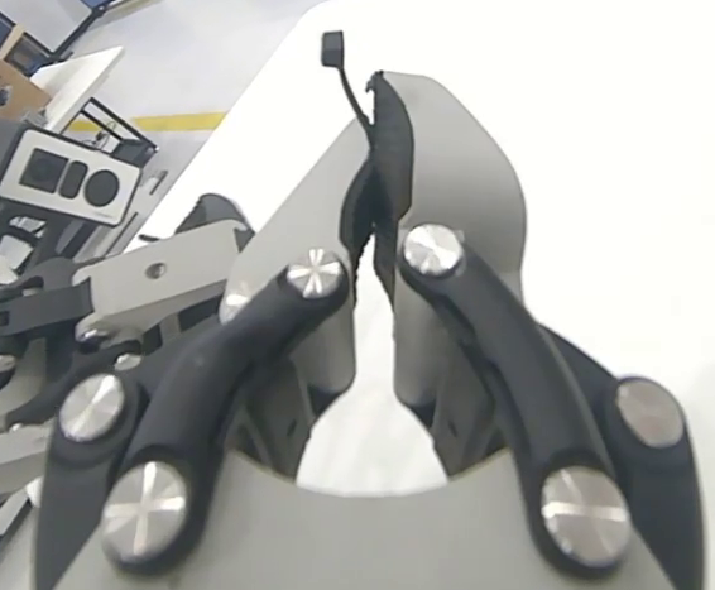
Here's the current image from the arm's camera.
1. How far away from the viewer does the spot at (387, 65) sit?
(a) 1.000 m (b) 0.503 m (c) 0.127 m (d) 0.253 m
(b)
2. Is the spot at (615, 360) at a shallower depth than the spot at (551, 249)?
(a) No (b) Yes
(b)
3. Quick one: depth of the spot at (589, 167)?
(a) 0.557 m (b) 0.317 m
(b)
4. What distance is there between the spot at (408, 457) and the spot at (615, 360)?
(a) 0.051 m (b) 0.112 m
(b)
5. From the camera, how far is the spot at (71, 4)?
(a) 4.427 m (b) 11.221 m (c) 17.865 m (d) 7.048 m
(a)
6. What is the Euclidean distance between the spot at (71, 4) and the spot at (551, 249)?
(a) 10.499 m (b) 20.464 m (c) 39.886 m (d) 5.387 m
(d)
7. From the camera, how far is the spot at (590, 61)?
(a) 0.349 m (b) 0.181 m
(a)
